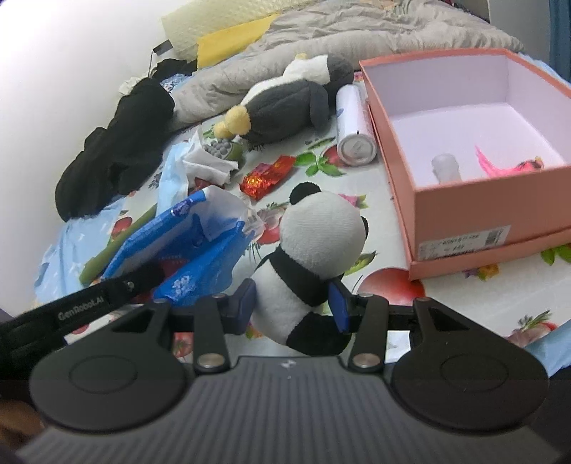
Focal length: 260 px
The Euclidean distance from the small panda plush at pixel (314, 257) to the open pink shoebox at pixel (464, 200) measures 12 cm.
The z-distance from the camera to the small panda plush at pixel (314, 257) is 13 cm.
The estimated distance from point (185, 45) to point (427, 107) is 196 cm.
The distance between the lens and the open pink shoebox at pixel (464, 200) is 16 cm.
Measured from the camera, point (472, 170) is 30 cm away.
From the lens, point (325, 266) is about 13 cm away.
The distance separating point (325, 266) and point (467, 291) is roughly 18 cm.
